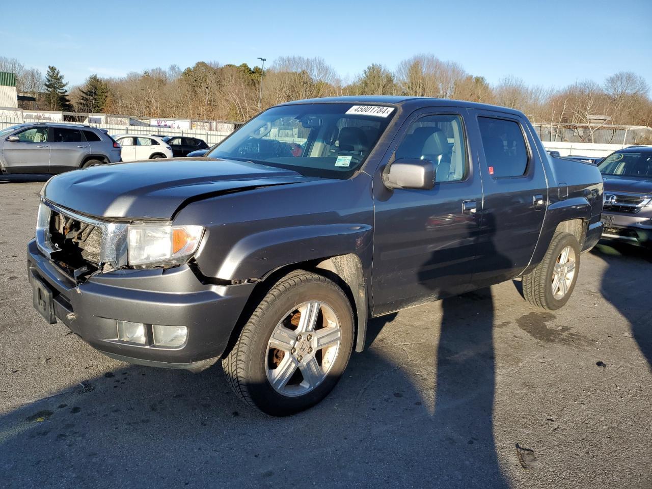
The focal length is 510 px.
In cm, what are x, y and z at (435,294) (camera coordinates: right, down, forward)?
(82, 38, 384)

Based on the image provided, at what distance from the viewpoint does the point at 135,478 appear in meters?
2.40

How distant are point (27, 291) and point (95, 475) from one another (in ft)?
9.84

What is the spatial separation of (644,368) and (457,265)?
1.72 metres

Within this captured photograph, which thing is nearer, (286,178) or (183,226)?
(183,226)

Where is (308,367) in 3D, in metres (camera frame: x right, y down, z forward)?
(-0.10, 0.73, 3.04)

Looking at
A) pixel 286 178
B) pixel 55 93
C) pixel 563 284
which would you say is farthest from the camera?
pixel 55 93

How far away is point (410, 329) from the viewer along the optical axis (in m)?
4.52

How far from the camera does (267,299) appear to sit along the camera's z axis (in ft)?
8.98

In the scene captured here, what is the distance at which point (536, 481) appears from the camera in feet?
8.45

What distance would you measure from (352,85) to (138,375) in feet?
190

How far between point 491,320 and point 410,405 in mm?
2009

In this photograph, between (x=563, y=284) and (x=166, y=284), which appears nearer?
(x=166, y=284)

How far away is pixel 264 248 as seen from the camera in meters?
2.63

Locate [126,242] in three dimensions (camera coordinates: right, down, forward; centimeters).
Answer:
(-100, -1, 255)

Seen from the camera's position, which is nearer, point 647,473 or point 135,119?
point 647,473

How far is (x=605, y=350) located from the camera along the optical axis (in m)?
4.34

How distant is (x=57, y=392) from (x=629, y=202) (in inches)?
325

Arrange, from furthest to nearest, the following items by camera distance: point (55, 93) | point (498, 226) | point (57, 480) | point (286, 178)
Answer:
point (55, 93) → point (498, 226) → point (286, 178) → point (57, 480)

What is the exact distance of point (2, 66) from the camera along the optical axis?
3041 inches

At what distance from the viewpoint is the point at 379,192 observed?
3205 mm

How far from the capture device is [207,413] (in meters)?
2.98

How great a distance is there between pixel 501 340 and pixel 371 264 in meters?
1.88
